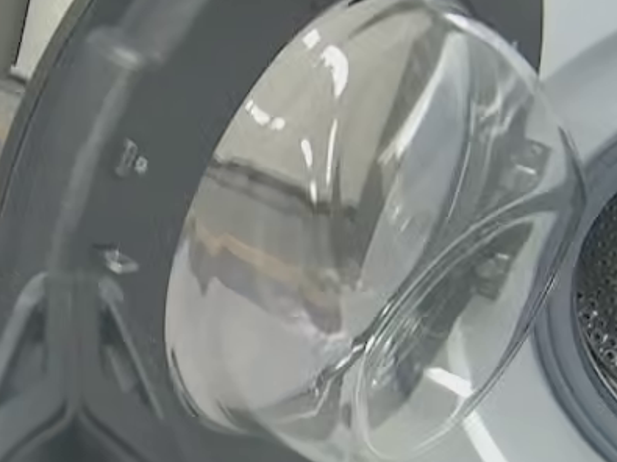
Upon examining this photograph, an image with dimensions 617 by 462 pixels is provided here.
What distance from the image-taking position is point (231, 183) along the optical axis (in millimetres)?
371

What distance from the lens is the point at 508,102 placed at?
17.40 inches

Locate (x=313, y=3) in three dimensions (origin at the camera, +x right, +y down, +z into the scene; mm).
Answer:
(2, -106, 372)

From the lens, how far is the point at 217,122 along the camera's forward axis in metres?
0.348

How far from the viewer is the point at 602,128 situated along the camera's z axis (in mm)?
680

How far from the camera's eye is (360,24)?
39.5cm

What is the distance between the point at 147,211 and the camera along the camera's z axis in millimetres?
328

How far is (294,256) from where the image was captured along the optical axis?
15.23 inches

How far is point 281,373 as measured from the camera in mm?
402

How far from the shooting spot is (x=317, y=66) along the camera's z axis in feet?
1.257
